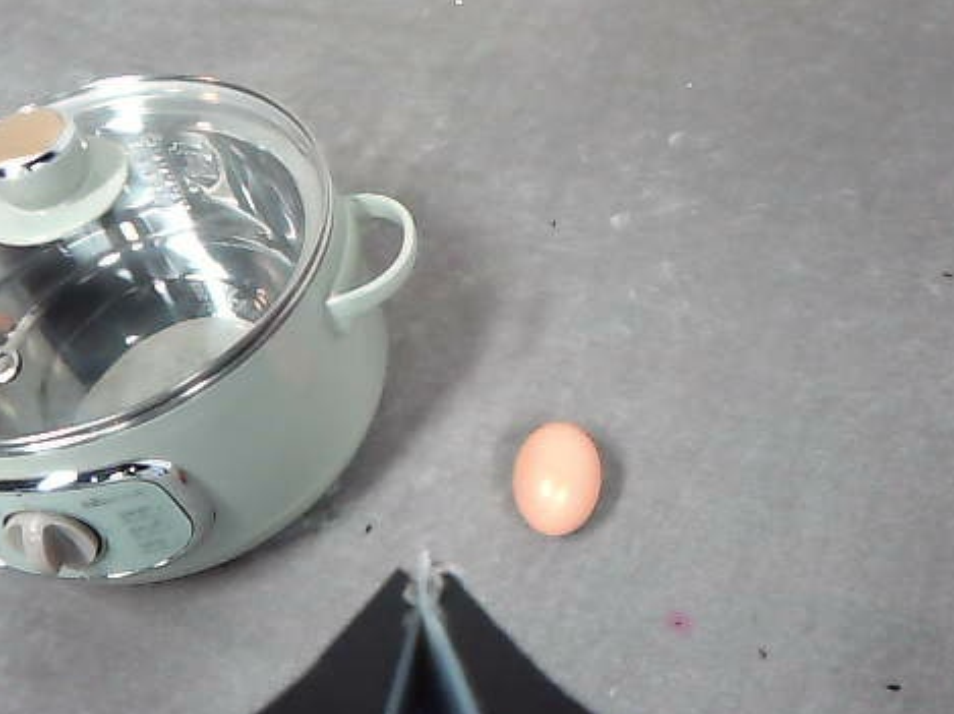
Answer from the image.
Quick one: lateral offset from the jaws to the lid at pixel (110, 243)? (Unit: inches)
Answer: About 7.0 inches left, I think.
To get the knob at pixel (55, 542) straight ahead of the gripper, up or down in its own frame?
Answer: Move down.
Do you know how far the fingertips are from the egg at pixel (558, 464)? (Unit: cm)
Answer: Around 30.2 centimetres, I'd say.
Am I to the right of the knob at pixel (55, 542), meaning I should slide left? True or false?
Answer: true
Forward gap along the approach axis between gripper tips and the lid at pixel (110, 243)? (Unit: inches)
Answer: About 15.6 inches along the axis.
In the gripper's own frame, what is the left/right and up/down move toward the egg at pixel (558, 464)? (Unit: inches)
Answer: Move the gripper 2.4 inches right and 4.2 inches down.
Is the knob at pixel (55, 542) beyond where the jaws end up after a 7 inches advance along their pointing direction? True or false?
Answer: true
